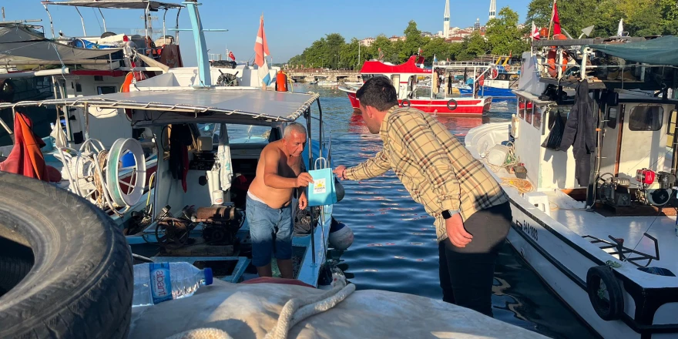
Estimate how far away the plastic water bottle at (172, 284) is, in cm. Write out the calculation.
Endpoints: (133, 285), (212, 282)
Physical size ≈ 37.9 cm
Size in pixels = sqrt((212 - 133)^2 + (285 - 282)^2) = 79 px
Focal length ≈ 510 px
Distance from the camera = focal length * physical size / size in pixels = 510 * 37.9 / 79 = 244.7 cm
